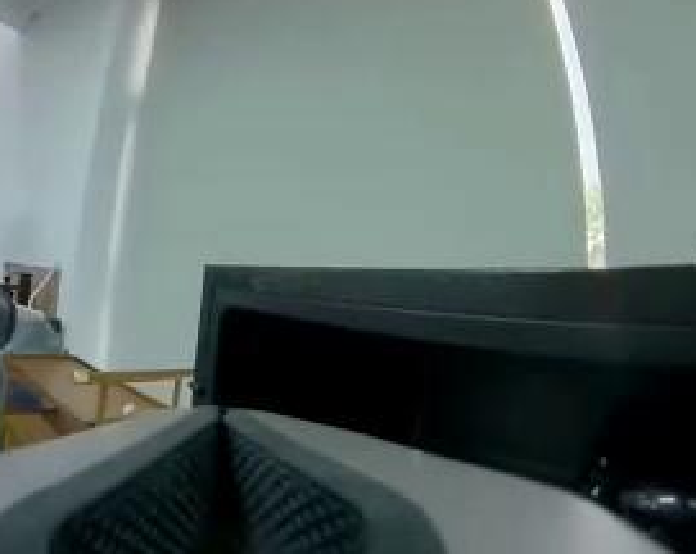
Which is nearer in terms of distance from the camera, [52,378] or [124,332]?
[52,378]

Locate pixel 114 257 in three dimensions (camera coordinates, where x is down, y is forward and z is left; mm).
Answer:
(-68, 1548, 1056)

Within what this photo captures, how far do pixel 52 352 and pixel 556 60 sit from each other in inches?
81.60

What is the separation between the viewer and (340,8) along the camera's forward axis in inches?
50.00

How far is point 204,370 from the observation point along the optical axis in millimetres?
322

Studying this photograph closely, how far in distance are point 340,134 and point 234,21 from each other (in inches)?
30.63

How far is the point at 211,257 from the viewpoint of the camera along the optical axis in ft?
4.583

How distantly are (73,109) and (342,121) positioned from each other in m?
1.352

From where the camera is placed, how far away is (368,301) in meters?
0.231

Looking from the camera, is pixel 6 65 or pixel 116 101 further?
pixel 6 65

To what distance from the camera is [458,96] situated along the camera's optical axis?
1152 millimetres

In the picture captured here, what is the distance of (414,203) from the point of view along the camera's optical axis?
1.192 meters

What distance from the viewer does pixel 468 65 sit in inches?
45.01

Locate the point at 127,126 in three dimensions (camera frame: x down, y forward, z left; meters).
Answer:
(-0.718, 1.537, 1.024)

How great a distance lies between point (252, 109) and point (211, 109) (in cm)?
20.9

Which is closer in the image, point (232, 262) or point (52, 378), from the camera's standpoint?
point (52, 378)

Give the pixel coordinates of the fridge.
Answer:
(499, 370)

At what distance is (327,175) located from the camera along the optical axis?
50.12 inches
